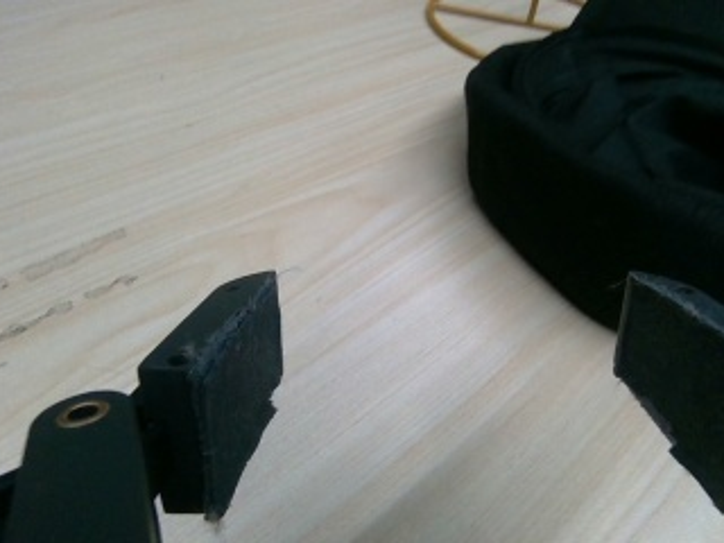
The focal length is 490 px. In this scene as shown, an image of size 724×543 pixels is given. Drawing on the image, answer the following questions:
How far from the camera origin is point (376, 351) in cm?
18.6

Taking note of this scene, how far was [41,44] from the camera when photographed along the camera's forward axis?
314mm

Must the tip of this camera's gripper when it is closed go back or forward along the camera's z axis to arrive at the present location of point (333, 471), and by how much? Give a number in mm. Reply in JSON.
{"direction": "forward", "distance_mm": 46}

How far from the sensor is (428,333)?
0.629 feet

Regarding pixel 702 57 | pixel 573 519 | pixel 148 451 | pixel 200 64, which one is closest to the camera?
pixel 148 451

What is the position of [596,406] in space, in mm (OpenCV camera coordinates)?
(86, 50, 173)

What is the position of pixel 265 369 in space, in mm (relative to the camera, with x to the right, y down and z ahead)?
(-18, 19, 95)

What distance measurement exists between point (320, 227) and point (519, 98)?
0.360 feet

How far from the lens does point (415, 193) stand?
0.797 ft

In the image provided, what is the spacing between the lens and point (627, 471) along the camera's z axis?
158 mm

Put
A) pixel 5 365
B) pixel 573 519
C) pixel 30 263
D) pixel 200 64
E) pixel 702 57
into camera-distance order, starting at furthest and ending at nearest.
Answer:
pixel 200 64 > pixel 702 57 > pixel 30 263 > pixel 5 365 > pixel 573 519

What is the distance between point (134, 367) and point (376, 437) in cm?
8.8

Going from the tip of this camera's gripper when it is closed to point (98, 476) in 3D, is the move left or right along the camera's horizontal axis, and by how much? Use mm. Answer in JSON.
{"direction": "left", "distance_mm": 49}

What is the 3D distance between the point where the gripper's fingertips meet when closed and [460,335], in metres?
0.08

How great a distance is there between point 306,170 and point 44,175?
0.12m

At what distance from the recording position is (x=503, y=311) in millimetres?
199

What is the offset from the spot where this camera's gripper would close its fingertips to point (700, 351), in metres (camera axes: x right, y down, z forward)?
(0.034, 0.005, -0.039)

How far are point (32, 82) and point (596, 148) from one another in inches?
11.78

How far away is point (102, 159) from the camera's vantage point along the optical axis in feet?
0.82

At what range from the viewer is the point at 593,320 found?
0.20 meters

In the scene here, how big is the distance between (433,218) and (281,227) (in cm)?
7.0

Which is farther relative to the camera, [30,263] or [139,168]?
[139,168]

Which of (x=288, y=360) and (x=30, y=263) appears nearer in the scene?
(x=288, y=360)

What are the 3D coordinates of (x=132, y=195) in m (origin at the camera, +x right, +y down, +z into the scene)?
(-0.104, -0.035, 0.234)

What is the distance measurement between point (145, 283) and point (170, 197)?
0.05 metres

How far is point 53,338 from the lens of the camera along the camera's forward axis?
0.611 feet

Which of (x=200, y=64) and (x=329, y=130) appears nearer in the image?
(x=329, y=130)
